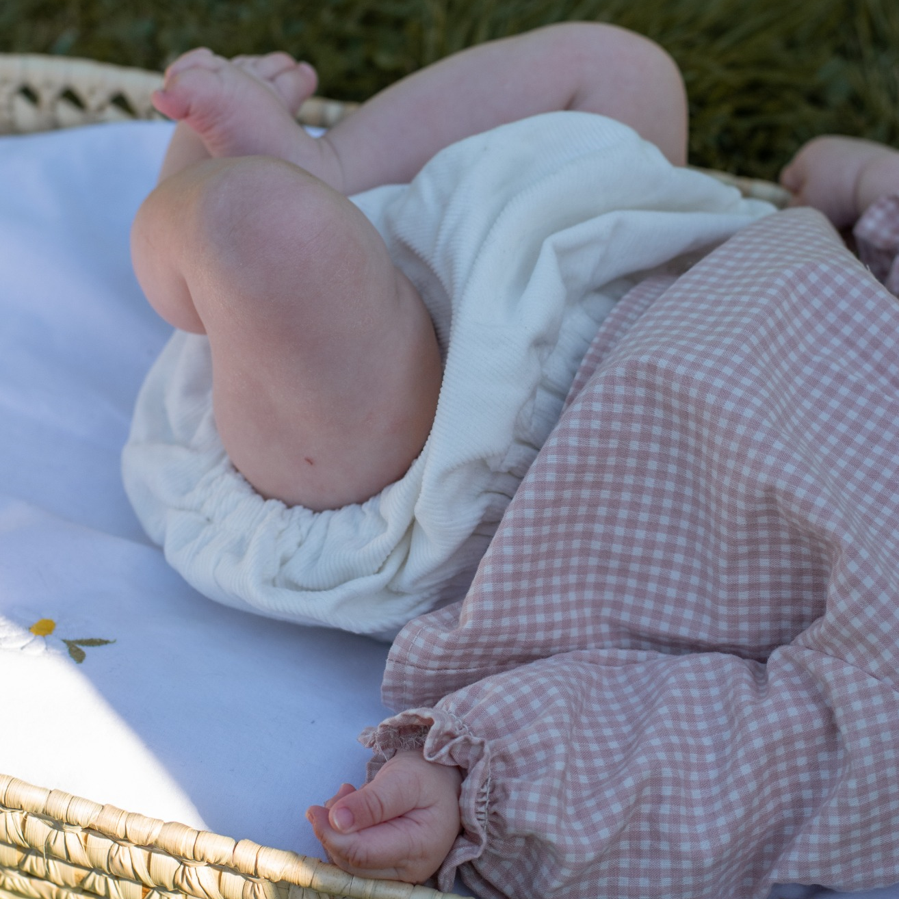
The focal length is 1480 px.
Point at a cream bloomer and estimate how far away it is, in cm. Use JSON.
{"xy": [500, 386], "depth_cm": 57.1}
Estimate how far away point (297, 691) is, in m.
0.600
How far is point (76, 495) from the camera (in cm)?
69.9
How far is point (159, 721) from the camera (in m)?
0.578
